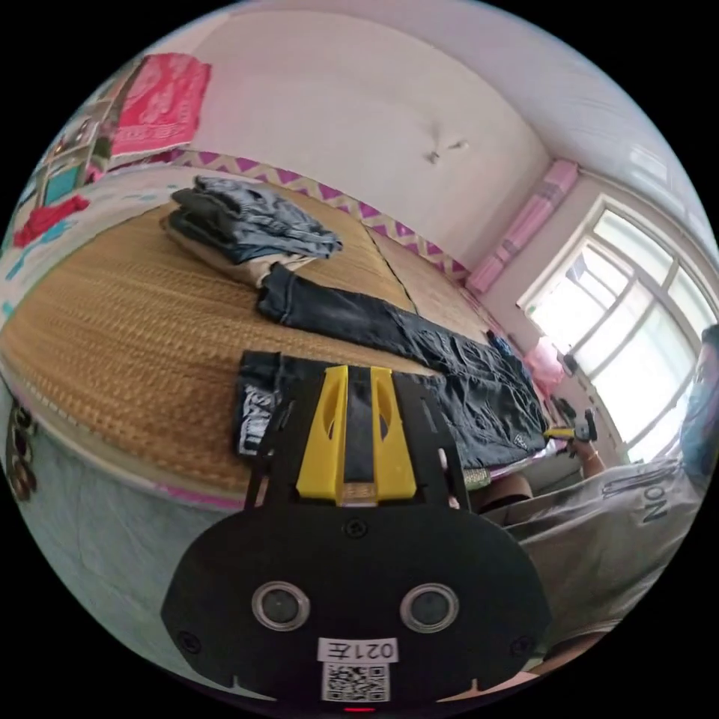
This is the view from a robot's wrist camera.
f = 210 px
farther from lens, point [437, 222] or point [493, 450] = Point [437, 222]
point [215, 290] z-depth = 48 centimeters
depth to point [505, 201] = 234 centimeters
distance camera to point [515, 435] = 77 centimeters
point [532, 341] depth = 246 centimeters
